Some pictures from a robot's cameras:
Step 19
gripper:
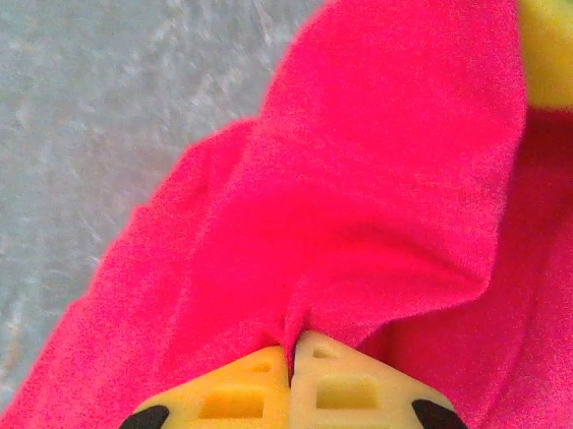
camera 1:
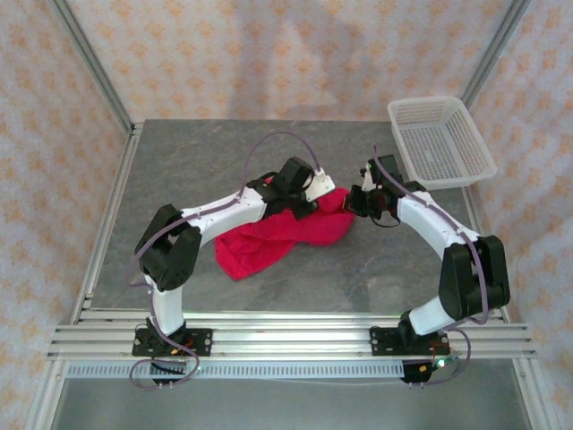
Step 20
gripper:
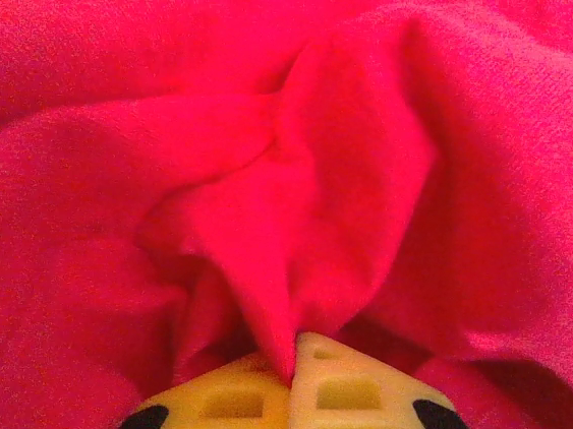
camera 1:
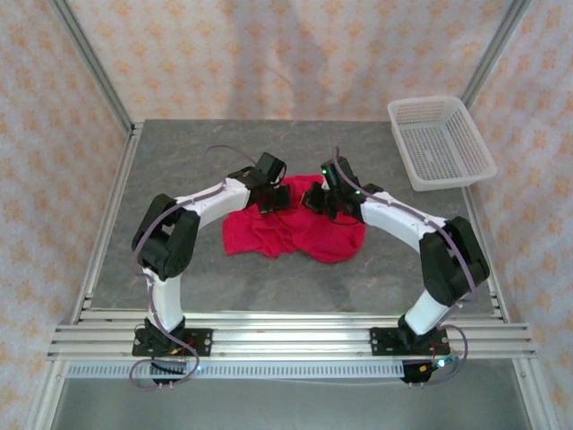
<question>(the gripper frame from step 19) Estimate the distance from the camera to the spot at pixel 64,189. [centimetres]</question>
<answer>25.3 centimeters.</answer>
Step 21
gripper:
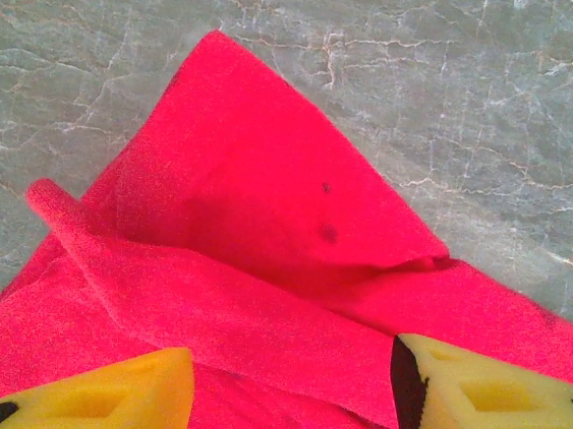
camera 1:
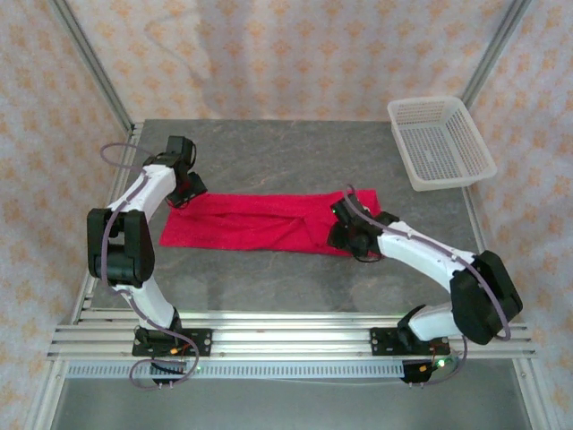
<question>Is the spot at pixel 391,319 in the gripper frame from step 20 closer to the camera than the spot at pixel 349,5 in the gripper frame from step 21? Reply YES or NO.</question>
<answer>YES.</answer>
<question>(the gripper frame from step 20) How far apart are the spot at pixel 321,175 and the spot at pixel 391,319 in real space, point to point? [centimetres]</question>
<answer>4.1 centimeters.</answer>
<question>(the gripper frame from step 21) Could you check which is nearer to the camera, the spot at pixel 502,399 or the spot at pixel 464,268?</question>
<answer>The spot at pixel 502,399.</answer>
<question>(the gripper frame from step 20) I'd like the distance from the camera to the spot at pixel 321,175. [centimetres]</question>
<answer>9.4 centimeters.</answer>
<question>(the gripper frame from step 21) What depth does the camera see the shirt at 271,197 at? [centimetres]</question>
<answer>16.0 centimeters.</answer>
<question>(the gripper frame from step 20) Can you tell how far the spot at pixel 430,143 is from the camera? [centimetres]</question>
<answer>8.8 centimeters.</answer>
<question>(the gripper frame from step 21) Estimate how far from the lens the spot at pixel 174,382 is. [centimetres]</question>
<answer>8.2 centimeters.</answer>
